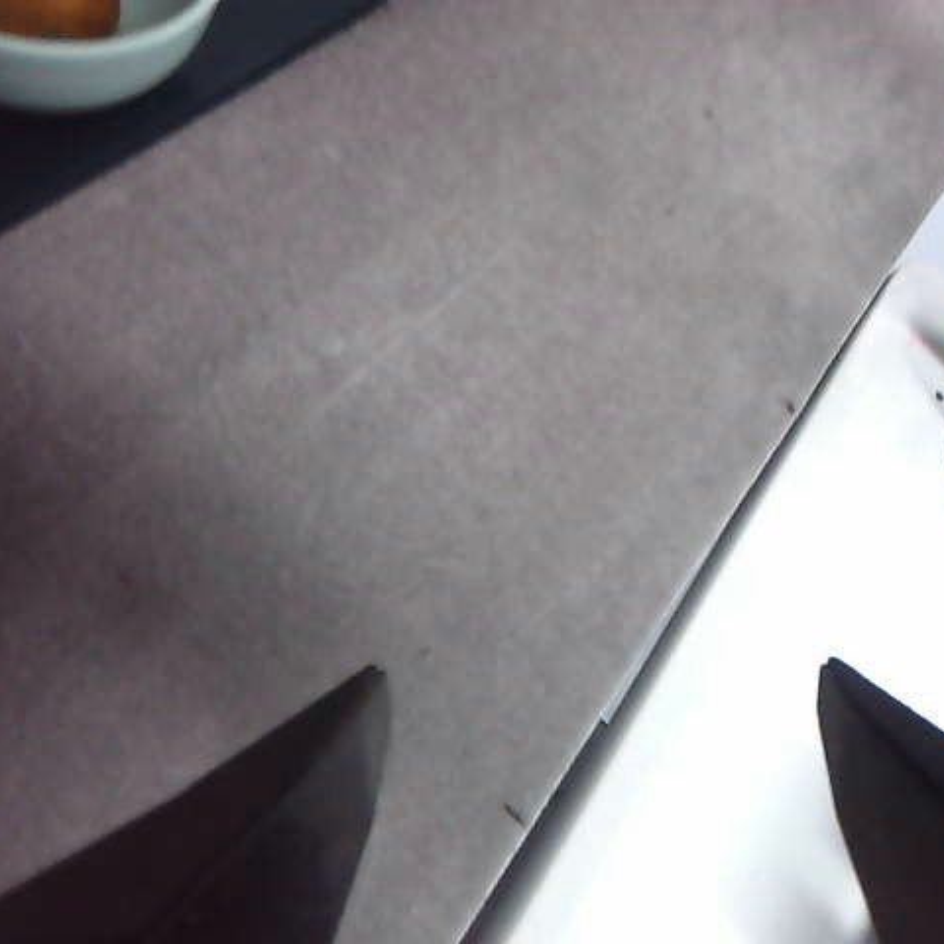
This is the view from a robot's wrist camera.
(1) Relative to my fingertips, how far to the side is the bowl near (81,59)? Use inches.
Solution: 5.9 inches to the left
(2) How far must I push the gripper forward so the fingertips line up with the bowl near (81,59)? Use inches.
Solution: around 6.9 inches
